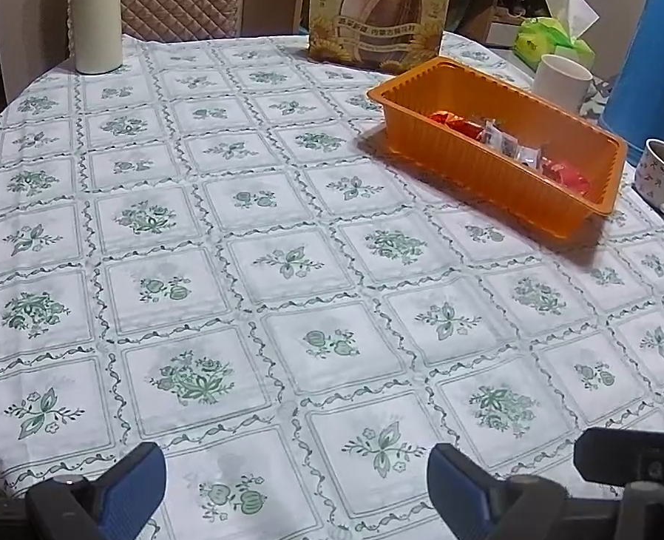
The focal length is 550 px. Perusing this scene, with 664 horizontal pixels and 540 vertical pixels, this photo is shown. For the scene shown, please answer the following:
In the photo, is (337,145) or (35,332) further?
(337,145)

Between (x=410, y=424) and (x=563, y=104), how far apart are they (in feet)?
1.956

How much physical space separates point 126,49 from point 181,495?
68.7 centimetres

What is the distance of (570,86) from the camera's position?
0.720 meters

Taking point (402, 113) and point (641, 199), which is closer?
point (402, 113)

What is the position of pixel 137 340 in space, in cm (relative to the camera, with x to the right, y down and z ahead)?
(-13.6, 4.8, 36.9)

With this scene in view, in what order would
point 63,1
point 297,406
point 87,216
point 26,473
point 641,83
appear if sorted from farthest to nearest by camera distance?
point 63,1
point 641,83
point 87,216
point 297,406
point 26,473

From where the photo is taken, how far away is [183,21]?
127.2 cm

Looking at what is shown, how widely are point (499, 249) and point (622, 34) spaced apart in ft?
4.218

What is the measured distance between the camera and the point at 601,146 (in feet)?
2.047

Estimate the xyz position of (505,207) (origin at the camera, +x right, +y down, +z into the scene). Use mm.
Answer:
(183, -68, 561)

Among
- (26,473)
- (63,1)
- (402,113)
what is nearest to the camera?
(26,473)

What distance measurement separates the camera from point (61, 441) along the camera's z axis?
0.300m

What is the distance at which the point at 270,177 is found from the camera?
534 mm

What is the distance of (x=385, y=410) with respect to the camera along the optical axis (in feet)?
1.179

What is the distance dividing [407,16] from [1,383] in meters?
0.672

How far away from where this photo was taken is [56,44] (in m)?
1.369

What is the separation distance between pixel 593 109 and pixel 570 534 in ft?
2.958

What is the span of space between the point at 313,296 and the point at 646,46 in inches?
24.48

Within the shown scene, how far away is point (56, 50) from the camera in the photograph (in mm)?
1380

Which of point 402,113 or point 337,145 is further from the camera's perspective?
point 337,145

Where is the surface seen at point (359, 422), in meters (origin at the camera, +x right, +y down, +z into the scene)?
(0.019, 0.098, 0.348)

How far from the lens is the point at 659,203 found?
2.046 ft
